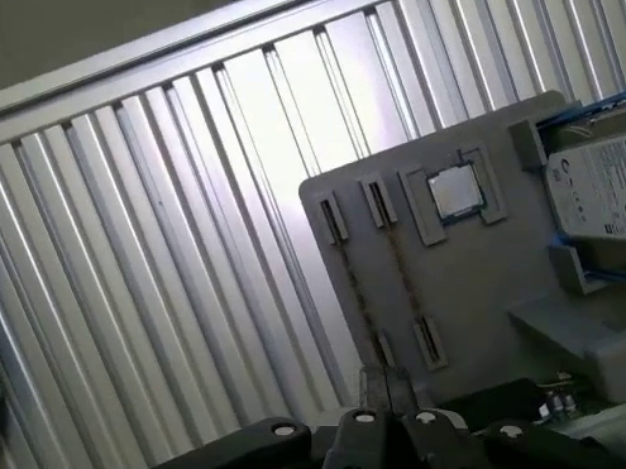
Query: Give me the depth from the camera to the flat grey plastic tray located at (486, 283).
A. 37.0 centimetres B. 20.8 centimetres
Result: A.
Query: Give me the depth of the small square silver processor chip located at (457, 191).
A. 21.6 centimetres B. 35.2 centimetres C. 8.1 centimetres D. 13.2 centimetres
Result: B.
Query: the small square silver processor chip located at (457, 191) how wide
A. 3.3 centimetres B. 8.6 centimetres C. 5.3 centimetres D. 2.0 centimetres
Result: A.
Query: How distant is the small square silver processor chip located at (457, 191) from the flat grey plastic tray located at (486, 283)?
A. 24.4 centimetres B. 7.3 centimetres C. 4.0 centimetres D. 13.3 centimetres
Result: B.
